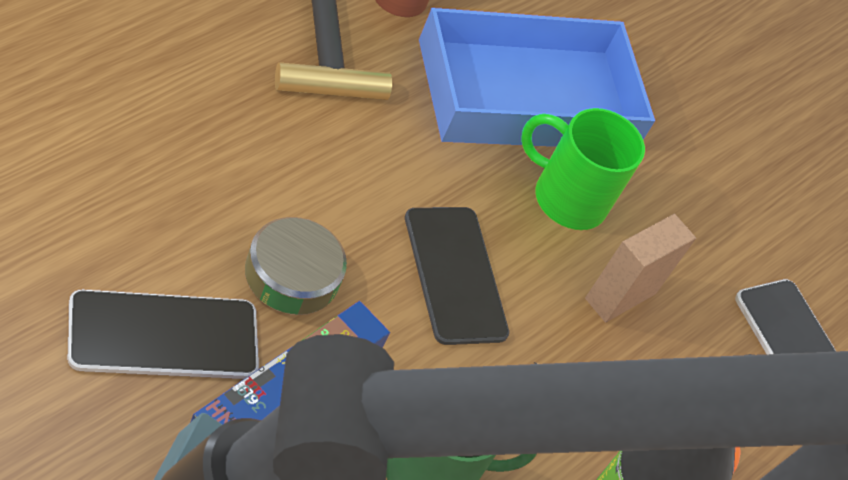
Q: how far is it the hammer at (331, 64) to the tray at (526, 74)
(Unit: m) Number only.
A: 0.22
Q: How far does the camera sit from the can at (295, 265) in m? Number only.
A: 1.30
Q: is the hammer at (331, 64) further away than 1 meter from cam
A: yes
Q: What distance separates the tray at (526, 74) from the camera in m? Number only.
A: 1.56
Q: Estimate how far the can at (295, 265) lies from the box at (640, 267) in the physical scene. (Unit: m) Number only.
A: 0.30
